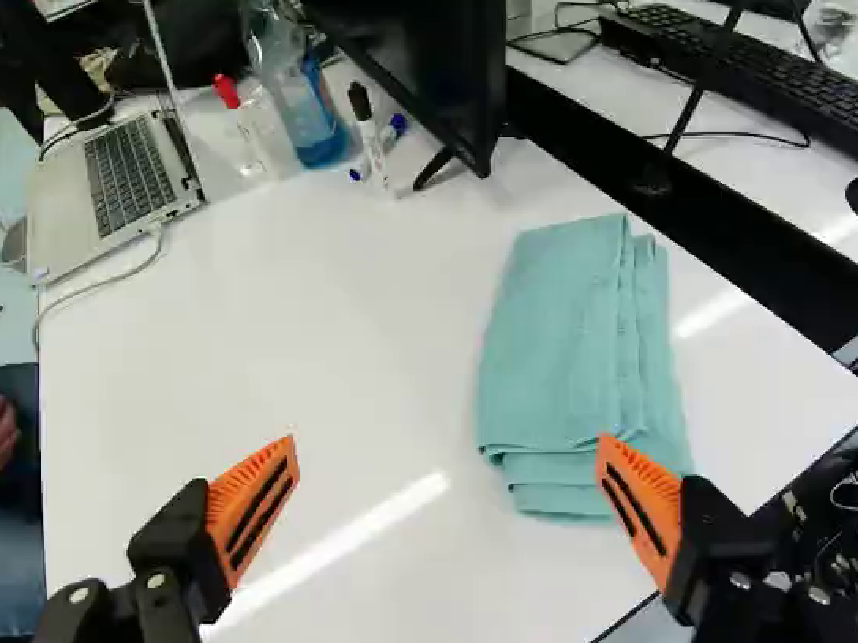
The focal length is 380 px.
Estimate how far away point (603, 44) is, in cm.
52.9
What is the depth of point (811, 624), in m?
0.092
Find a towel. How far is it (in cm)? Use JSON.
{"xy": [578, 358], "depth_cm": 27.7}
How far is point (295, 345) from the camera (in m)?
0.356
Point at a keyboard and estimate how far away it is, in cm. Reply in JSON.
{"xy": [805, 98], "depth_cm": 38.1}
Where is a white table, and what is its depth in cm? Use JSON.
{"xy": [292, 349], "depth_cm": 35.4}
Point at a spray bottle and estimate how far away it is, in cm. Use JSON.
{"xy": [298, 104], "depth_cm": 42.5}
